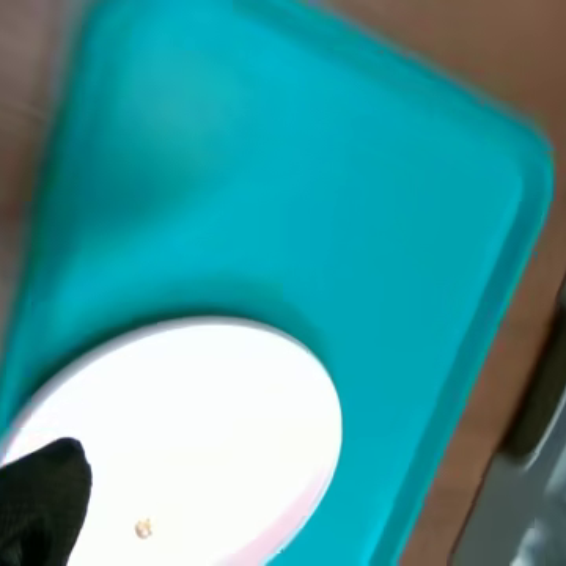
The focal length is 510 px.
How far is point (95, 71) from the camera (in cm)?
20.6
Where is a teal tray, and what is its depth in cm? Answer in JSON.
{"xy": [290, 187], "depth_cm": 27.3}
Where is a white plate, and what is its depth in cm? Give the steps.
Location: (198, 406)
Edge pixels: (5, 444), (340, 439)
Apparent size = √((340 − 5)² + (444 − 439)²) = 335 px
Real size ≈ 18.7 cm
Distance from the camera = focal length × real size ÷ apparent size = 510 × 18.7 ÷ 335 = 28.5 cm
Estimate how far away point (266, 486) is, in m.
0.33
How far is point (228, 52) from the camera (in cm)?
23.4
